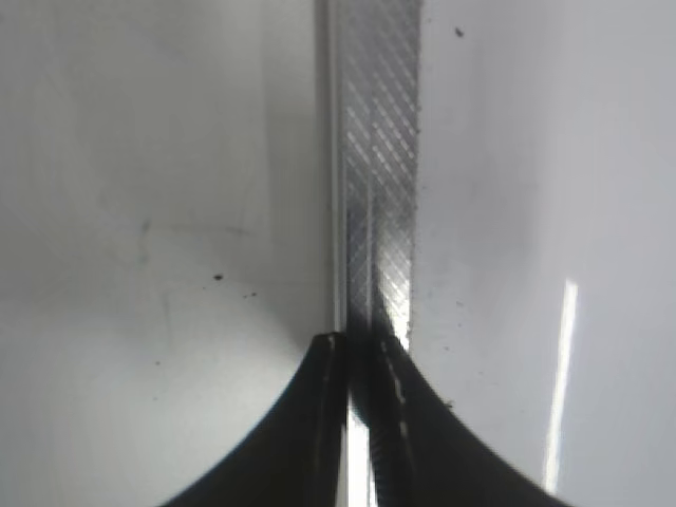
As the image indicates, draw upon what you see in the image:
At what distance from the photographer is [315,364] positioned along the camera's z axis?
3.94 inches

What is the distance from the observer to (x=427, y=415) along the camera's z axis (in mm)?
83

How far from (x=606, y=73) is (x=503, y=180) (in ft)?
0.11

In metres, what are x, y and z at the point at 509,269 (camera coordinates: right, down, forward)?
(0.042, 0.008, 0.129)

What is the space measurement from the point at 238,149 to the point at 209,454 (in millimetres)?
77

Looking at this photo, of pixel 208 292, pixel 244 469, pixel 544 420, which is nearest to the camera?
pixel 244 469

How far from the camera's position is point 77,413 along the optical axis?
12.3cm

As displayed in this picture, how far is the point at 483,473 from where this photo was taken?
6.8 cm

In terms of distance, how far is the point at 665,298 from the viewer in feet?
0.47

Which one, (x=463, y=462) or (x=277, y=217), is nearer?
(x=463, y=462)

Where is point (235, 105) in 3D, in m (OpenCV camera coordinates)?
(-0.022, -0.027, 0.109)

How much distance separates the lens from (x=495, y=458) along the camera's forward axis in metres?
0.07

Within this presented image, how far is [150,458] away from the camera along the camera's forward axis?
0.13 metres

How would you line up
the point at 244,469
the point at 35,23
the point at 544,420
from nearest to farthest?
1. the point at 244,469
2. the point at 35,23
3. the point at 544,420

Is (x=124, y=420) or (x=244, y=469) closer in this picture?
(x=244, y=469)

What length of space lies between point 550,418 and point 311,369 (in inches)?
3.29

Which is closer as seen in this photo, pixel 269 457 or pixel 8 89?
pixel 269 457

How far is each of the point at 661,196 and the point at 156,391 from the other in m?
0.13

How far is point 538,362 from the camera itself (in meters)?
0.14

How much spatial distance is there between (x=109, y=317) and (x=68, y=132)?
41 mm

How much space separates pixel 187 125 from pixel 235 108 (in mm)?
10

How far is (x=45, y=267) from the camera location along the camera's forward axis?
11.2 centimetres

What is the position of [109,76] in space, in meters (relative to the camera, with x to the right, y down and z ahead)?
(-0.045, -0.032, 0.104)
